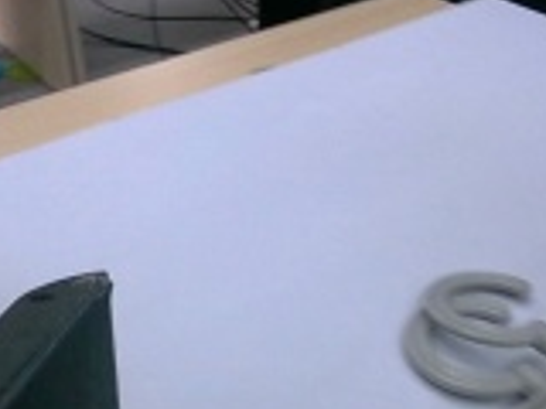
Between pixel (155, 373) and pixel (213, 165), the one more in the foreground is pixel (155, 373).
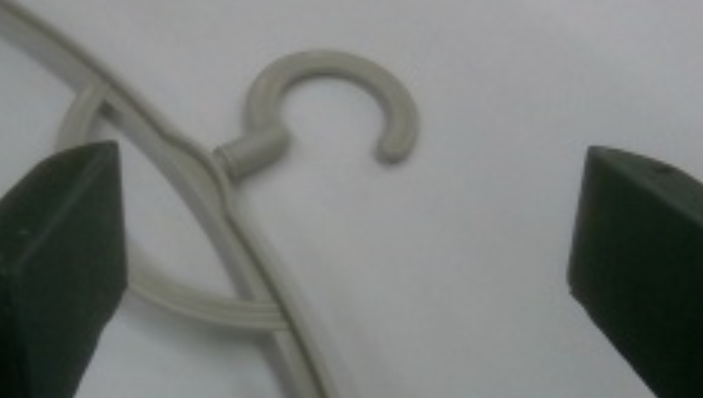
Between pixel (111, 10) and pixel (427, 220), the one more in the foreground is pixel (427, 220).
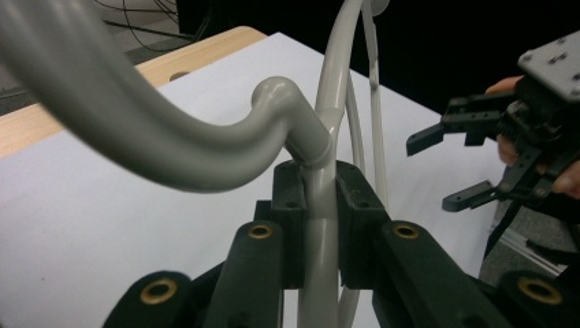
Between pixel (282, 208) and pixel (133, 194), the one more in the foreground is pixel (282, 208).
